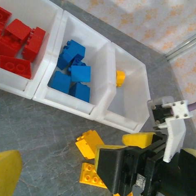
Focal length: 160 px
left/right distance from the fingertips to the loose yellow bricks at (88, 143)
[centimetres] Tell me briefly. Estimate: 1.9 cm left.
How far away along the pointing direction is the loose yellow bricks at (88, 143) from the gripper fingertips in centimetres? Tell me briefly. 14.5 cm more.
